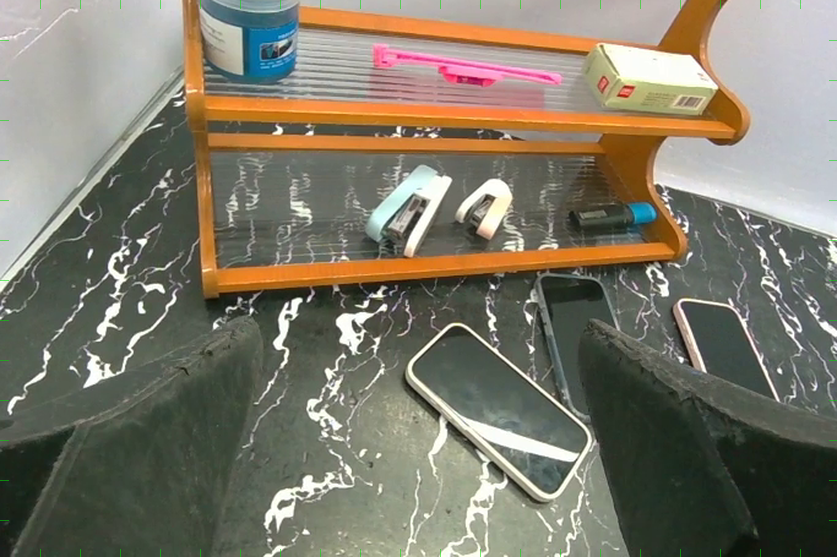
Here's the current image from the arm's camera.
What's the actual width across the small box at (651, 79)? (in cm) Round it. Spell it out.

six centimetres

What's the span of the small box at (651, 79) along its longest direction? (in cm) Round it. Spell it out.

twelve centimetres

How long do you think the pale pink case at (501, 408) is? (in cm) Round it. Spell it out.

fifteen centimetres

